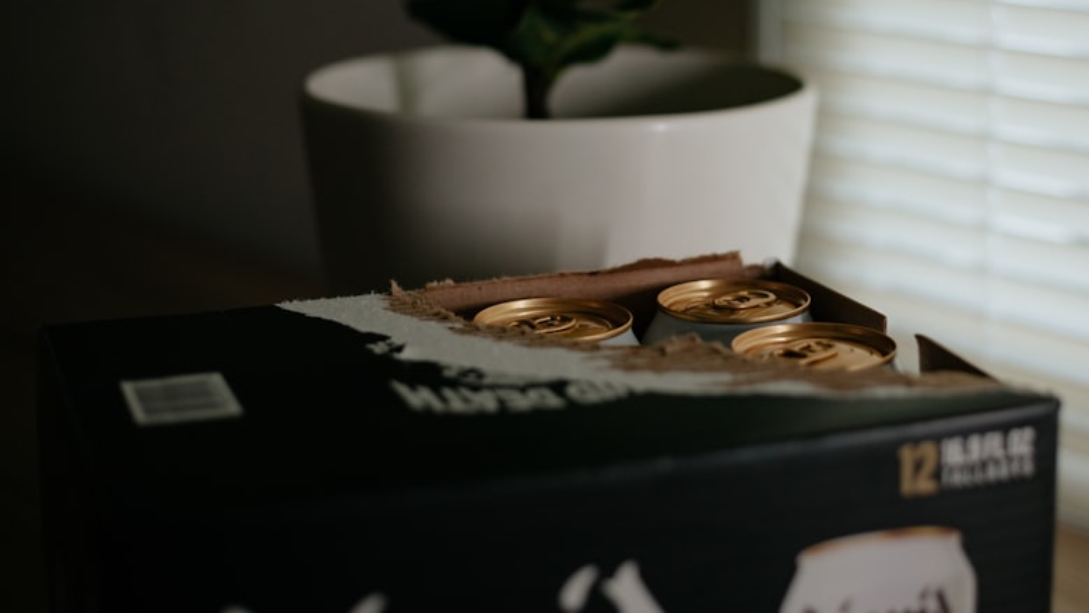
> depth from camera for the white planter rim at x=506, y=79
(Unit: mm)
1040 millimetres or so.
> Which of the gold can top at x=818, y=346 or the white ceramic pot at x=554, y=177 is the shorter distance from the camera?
The closer one is the gold can top.
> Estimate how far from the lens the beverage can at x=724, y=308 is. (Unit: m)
0.761 metres, roughly.
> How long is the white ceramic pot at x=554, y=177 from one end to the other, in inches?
Roughly 7.8 inches at its longest.
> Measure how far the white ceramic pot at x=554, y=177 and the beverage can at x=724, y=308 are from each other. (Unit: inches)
~5.1 inches
